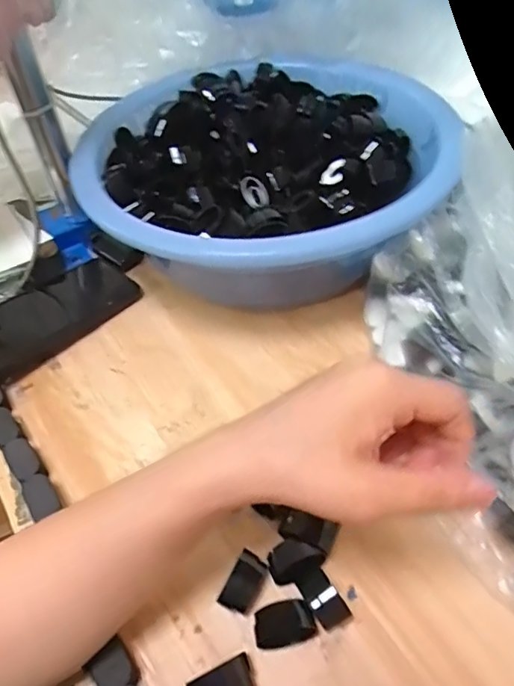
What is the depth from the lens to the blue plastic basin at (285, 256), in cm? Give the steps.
Opposite edges: (70, 182), (463, 137)
Actual size across the line of sight ~ 40.2 cm
Size in pixels = sqrt((463 - 70)**2 + (182 - 137)**2) = 396 px
Focal length ~ 520 px
Distance from the camera = focal length * actual size / size in pixels = 520 * 40.2 / 396 = 52.8 cm
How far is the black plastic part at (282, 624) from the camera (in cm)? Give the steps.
Opposite edges: (254, 633), (313, 616)
Actual size across the line of sight ~ 3.5 cm
Size in pixels = sqrt((313 - 254)**2 + (633 - 616)**2) = 61 px
Distance from the camera = focal length * actual size / size in pixels = 520 * 3.5 / 61 = 29.8 cm
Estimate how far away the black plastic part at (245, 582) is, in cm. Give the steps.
Opposite edges: (257, 556), (229, 610)
Actual size across the line of sight ~ 3.6 cm
Size in pixels = sqrt((257 - 229)**2 + (610 - 556)**2) = 61 px
Distance from the camera = focal length * actual size / size in pixels = 520 * 3.6 / 61 = 30.7 cm
